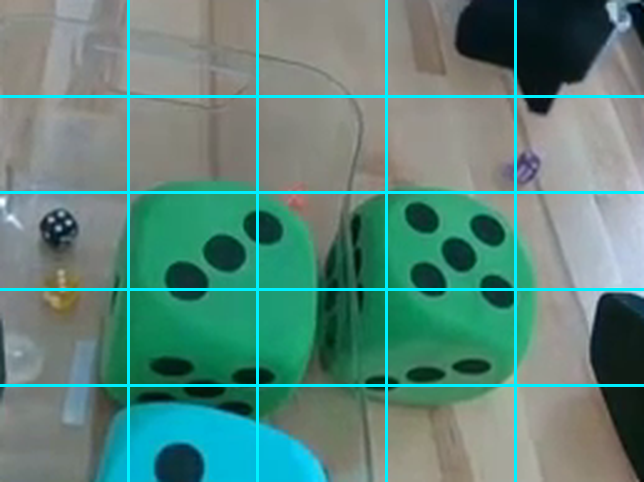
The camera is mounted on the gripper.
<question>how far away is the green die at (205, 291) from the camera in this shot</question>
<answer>The green die at (205, 291) lies at roughly 30.8 cm from the camera.</answer>
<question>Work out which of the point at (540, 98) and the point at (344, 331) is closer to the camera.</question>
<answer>Checking the point at (540, 98) against the point at (344, 331), the one with less depth is the point at (344, 331).</answer>
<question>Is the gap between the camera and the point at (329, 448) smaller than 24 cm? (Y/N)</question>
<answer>N</answer>
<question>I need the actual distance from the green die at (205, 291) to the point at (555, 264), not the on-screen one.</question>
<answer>The 3D distance between the green die at (205, 291) and the point at (555, 264) comes to 26.1 cm.</answer>
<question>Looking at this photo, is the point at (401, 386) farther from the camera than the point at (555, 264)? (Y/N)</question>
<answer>N</answer>
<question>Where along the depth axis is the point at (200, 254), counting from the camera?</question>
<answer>In this image, the depth of the point at (200, 254) is roughly 31.6 cm.</answer>
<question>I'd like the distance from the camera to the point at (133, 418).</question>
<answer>The camera's distance to the point at (133, 418) comes out to 27.6 cm.</answer>
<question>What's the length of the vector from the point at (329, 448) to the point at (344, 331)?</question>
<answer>The Euclidean distance from the point at (329, 448) to the point at (344, 331) measures 5.6 cm.</answer>
